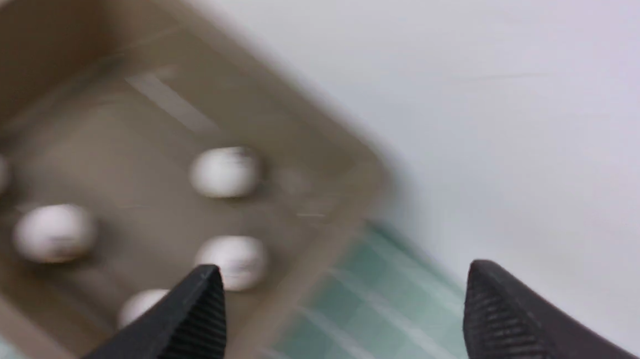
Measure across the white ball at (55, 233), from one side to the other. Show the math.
Actual size: about 3.9 cm
Edge pixels: (55, 205), (55, 262)
Apparent size = 262 - 205 = 57 px
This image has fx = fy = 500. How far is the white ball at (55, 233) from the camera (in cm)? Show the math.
Depth = focal length * actual size / apparent size = 500 * 3.9 / 57 = 34.2 cm
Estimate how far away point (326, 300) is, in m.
0.400
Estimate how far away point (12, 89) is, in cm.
36.6
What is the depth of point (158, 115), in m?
0.423
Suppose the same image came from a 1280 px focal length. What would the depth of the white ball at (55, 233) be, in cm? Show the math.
Depth = focal length * actual size / apparent size = 1280 * 3.9 / 57 = 87.6 cm
